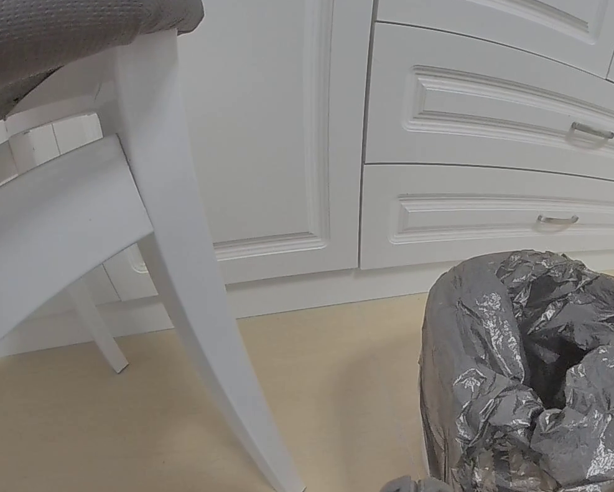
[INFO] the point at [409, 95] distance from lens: 40.2 centimetres
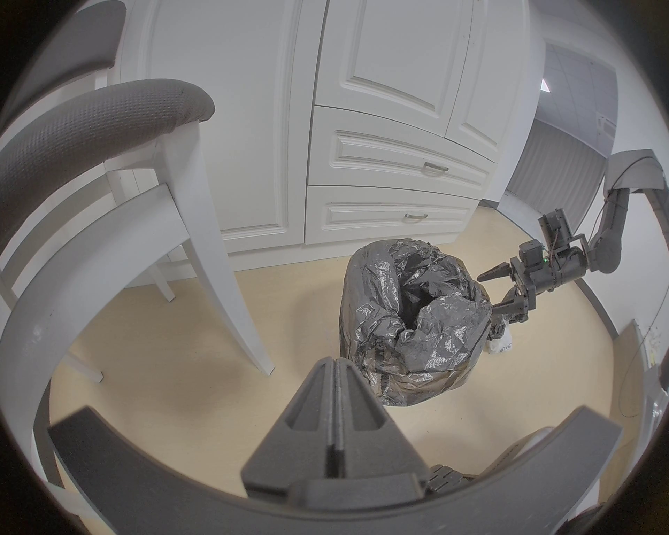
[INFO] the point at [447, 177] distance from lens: 52.1 centimetres
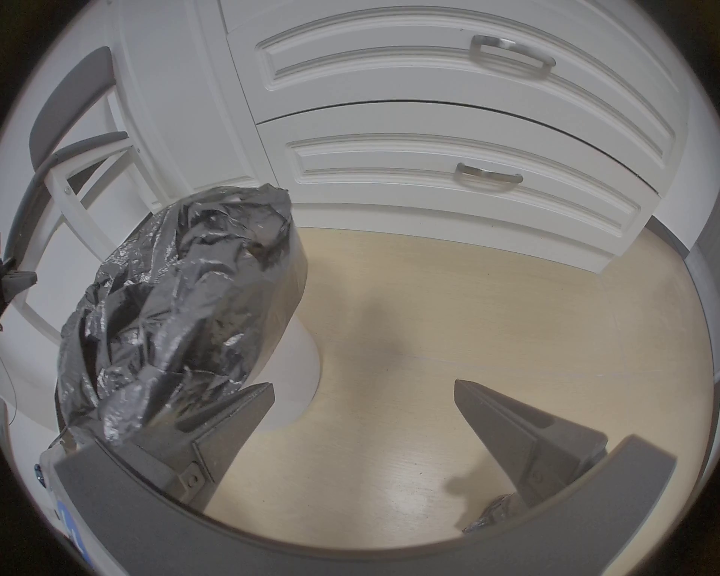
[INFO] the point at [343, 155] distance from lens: 29.1 centimetres
